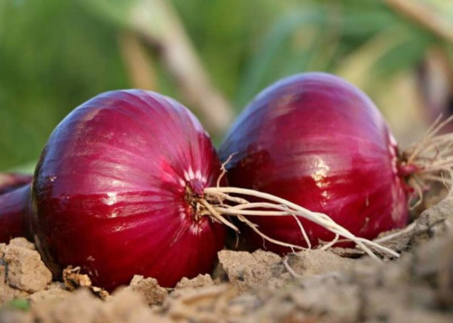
- measured distance the dry onion root near (272, 208) to the onion near (326, 161): 2.8 centimeters
- the onion near (326, 161) real width: 6.6 centimeters
- the dirt clod near (25, 269) aperture needed: 2.0 centimeters
- distance from camera to the dry onion root near (272, 208): 38.5 centimeters
